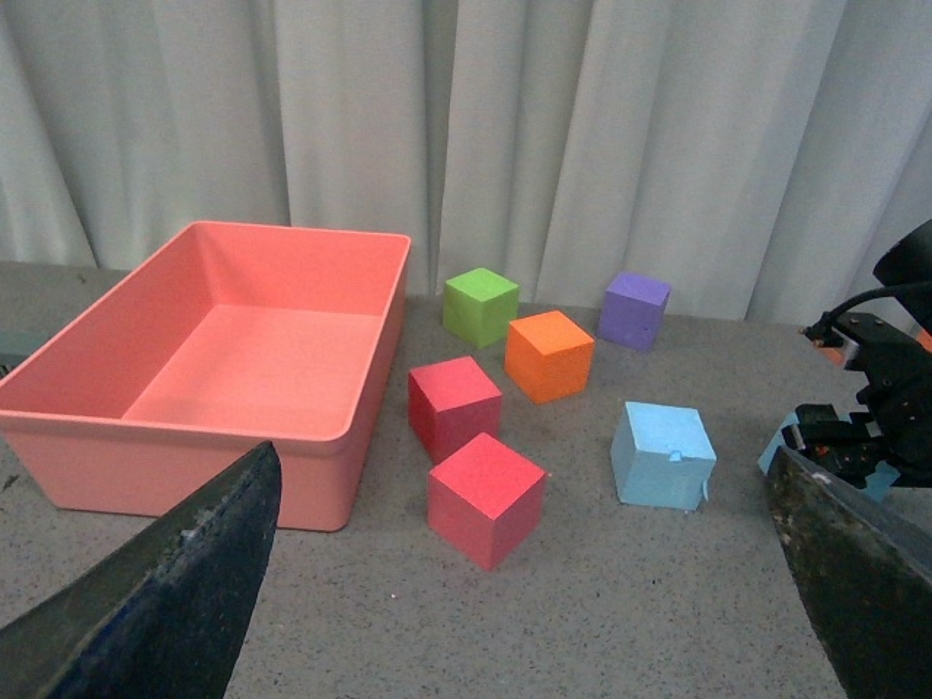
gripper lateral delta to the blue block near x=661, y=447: Right by 13.7 cm.
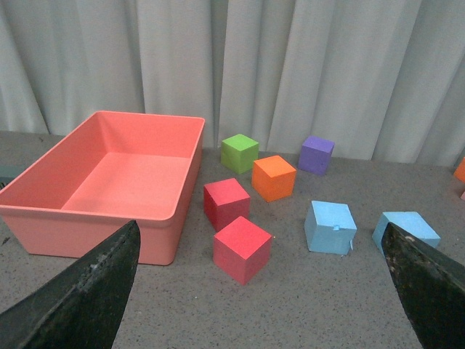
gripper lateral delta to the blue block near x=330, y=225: Right by 13.6 cm.
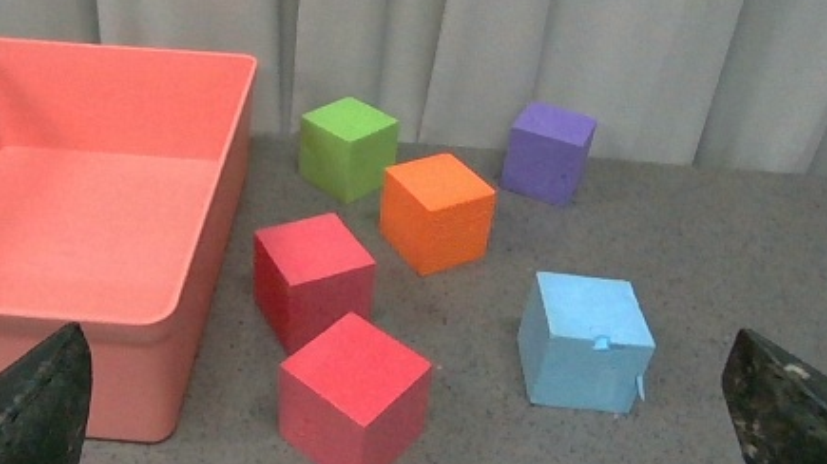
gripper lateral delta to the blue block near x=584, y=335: Right by 13.4 cm.
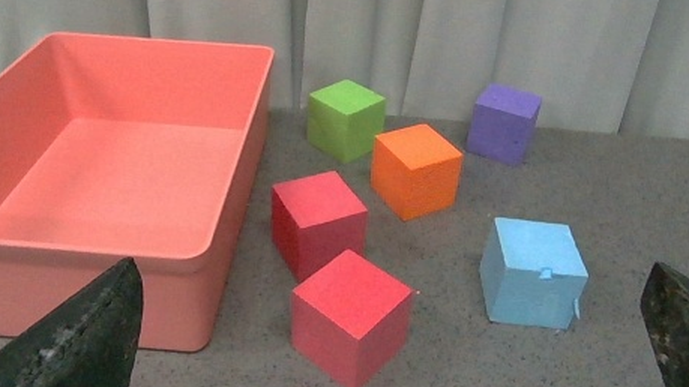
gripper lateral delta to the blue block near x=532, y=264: Right by 13.5 cm.
